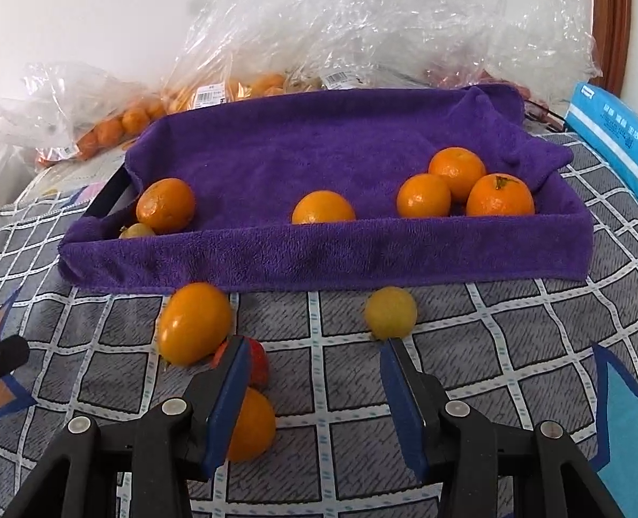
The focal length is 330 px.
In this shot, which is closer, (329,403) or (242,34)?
(329,403)

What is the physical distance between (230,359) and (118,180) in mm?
208

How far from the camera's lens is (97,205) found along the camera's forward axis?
0.198 meters

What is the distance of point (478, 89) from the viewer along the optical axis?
0.898ft

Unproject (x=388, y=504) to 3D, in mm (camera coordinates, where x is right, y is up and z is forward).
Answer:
(25, -87, 92)

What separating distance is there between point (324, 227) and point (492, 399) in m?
0.107

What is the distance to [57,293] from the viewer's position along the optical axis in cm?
17.6

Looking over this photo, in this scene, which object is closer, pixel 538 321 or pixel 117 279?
pixel 538 321

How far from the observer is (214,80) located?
0.348 m

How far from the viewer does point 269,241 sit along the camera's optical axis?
0.152 meters

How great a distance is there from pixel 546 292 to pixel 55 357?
28.5 cm

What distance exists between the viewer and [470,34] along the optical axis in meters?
0.251

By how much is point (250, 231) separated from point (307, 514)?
0.123 meters

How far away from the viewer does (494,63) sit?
1.090 ft

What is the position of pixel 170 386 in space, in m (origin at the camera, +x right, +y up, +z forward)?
(-0.069, -0.059, 0.135)

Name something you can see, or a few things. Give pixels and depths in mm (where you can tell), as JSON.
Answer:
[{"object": "purple towel", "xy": [326, 255], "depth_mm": 154}, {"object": "small red fruit", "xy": [258, 361]}, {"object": "blue tissue pack", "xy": [631, 148]}, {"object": "yellow fruit", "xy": [389, 313], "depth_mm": 138}, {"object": "oval orange fruit", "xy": [194, 321], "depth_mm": 133}]

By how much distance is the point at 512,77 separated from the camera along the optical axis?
33.0 centimetres

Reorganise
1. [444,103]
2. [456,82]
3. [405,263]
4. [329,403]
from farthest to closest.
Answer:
[456,82], [444,103], [405,263], [329,403]
